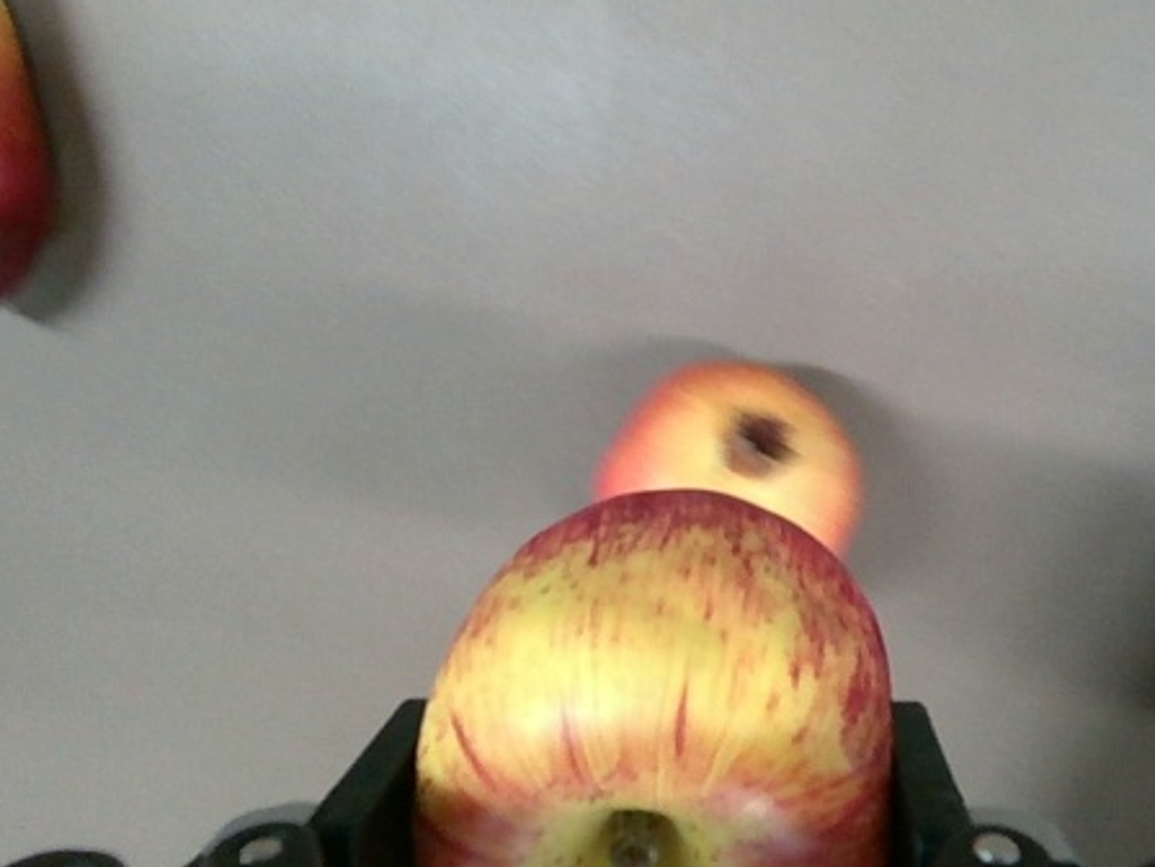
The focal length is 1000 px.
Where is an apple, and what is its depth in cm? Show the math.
Position in the image: (650, 762)
Edge pixels: (418, 749), (890, 749)
Span in pixels = 890 - 418 = 472 px
Actual span ~ 6.1 cm
Distance from the camera = focal length * actual span / span in pixels = 1000 * 6.1 / 472 = 12.9 cm
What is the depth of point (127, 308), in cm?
36.7
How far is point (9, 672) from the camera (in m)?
0.412
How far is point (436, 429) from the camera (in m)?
0.353
